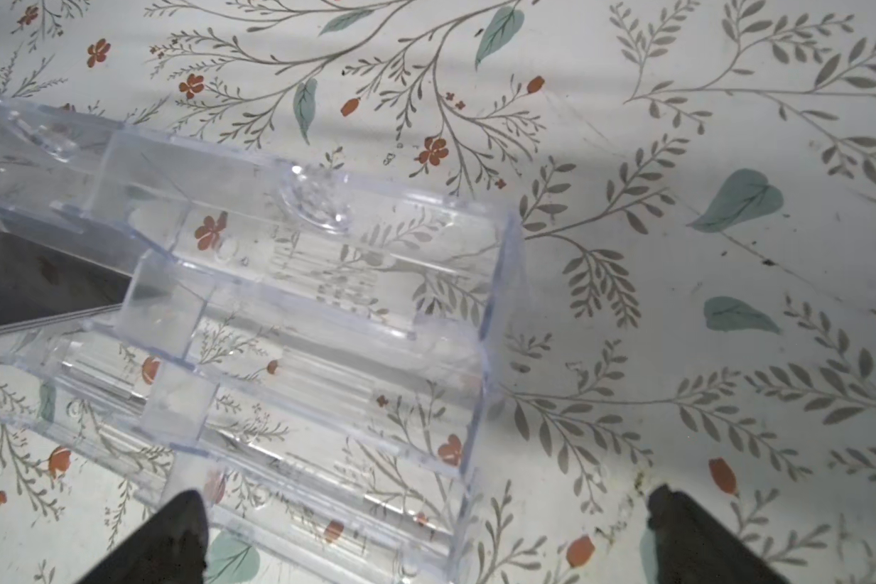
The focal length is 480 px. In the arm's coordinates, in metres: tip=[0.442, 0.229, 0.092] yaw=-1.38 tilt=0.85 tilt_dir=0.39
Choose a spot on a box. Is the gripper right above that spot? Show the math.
Box: at (441, 568)
Going straight down, the gripper lands at: (486, 489)
Error right in the image ≈ -0.016 m
Error up in the image ≈ -0.022 m
Image right, in the arm's axes = (cos(yaw), sin(yaw)) = (cos(-1.38), sin(-1.38)) = (0.190, -0.982)
Image up, in the arm's axes = (-sin(yaw), cos(yaw)) = (0.982, 0.190)
Move = error right × image right + error up × image up = -0.016 × (0.190, -0.982) + (-0.022) × (0.982, 0.190) = (-0.025, 0.012) m
Target = tip + move = (0.442, 0.229) + (-0.025, 0.012) = (0.417, 0.241) m
Distance to move = √((-0.025)² + 0.012²) = 0.028 m
Lined up (within 0.02 m)? 0.028 ≥ 0.02, so no
